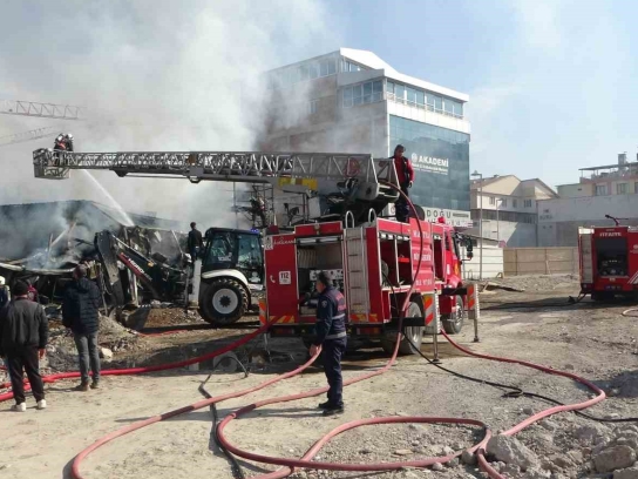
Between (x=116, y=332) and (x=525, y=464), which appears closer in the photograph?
(x=525, y=464)

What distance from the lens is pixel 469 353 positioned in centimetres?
939

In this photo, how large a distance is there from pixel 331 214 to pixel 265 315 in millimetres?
3033

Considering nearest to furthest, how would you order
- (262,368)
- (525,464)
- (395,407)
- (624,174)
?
(525,464) → (395,407) → (262,368) → (624,174)

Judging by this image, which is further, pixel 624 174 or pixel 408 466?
pixel 624 174

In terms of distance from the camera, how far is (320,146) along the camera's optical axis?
4007 cm

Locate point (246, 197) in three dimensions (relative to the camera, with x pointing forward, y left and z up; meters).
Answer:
(34.68, 3.90, 2.25)

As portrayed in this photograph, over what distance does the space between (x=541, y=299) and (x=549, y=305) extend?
2.70 meters

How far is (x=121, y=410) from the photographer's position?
268 inches

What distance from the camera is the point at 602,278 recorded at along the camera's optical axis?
63.2 feet

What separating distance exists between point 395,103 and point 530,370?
1445 inches

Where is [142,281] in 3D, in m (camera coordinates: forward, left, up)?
(15.20, 4.21, -0.99)

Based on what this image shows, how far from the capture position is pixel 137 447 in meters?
5.40

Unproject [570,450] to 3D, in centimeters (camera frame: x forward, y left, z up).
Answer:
(515, -196, -164)

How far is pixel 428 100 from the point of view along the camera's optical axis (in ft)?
156

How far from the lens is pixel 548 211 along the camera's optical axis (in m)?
62.0

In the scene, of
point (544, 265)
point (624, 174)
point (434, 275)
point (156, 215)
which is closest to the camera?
point (434, 275)

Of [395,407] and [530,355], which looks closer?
[395,407]

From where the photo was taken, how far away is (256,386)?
7611mm

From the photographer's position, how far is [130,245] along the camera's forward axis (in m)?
17.3

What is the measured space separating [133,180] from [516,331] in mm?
18488

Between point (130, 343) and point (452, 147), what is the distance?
41776 mm

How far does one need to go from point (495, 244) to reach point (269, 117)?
15.5 metres
